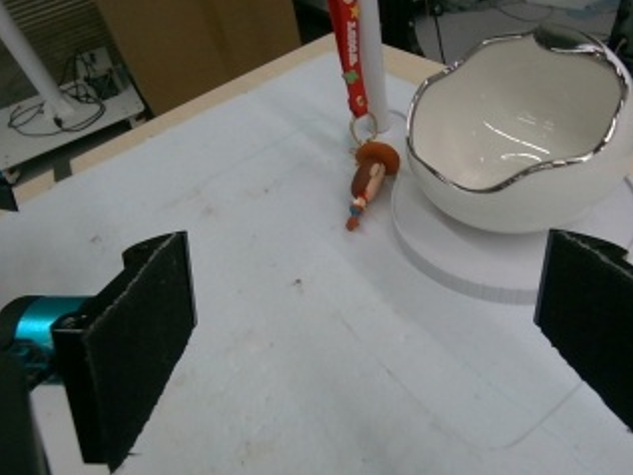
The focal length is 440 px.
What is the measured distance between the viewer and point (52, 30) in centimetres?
209.1

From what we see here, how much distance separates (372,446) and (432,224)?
0.153m

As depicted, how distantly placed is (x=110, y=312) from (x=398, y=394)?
0.680 feet

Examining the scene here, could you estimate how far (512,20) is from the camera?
1971mm

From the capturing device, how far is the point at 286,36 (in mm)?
1914

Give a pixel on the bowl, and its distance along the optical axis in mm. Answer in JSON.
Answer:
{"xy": [526, 126], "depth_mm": 311}

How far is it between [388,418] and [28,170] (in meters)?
2.108

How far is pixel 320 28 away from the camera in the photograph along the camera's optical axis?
2.263 meters

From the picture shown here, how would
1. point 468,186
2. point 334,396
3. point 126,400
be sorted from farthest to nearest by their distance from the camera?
point 468,186 → point 334,396 → point 126,400

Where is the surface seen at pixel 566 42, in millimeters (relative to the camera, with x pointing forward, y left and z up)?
(243, -141, 110)

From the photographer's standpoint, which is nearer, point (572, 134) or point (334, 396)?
point (334, 396)

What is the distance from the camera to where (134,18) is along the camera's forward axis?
64.33 inches

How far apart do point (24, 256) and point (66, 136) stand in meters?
1.727

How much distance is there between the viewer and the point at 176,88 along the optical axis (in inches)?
73.67

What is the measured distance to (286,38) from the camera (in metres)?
1.924

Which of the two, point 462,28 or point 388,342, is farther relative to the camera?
point 462,28

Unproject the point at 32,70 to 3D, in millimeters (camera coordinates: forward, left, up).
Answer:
(1873, 1229, 723)

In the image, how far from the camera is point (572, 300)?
0.089 m
